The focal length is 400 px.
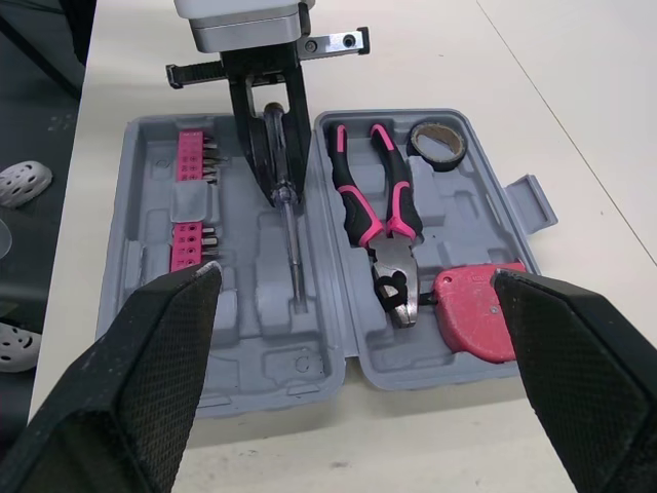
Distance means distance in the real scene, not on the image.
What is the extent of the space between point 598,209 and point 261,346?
267 millimetres

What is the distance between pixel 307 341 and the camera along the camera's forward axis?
8.43 inches

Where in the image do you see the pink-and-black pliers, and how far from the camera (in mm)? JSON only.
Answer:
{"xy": [401, 211], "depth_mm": 249}

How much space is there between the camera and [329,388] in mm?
192

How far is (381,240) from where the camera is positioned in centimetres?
24.0

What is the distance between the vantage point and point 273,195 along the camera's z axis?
233 mm

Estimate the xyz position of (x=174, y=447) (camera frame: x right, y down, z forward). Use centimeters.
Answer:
(-2.7, 3.5, 7.1)

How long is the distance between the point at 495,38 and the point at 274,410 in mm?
417

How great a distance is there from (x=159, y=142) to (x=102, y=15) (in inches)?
7.24

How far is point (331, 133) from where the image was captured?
28.5 centimetres

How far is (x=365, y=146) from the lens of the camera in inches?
11.38

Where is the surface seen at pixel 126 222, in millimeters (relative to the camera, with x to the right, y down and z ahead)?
(-115, -15, 229)

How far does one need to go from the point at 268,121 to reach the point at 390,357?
5.85 inches

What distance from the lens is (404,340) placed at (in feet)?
0.719

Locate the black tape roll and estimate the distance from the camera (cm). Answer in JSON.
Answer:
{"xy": [438, 146], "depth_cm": 29.4}

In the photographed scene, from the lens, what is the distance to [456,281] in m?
0.229

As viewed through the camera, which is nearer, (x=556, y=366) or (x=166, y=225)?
(x=556, y=366)

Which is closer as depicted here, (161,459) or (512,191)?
(161,459)

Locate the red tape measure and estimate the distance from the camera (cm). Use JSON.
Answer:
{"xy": [474, 308], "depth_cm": 22.2}

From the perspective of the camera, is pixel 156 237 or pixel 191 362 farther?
pixel 156 237
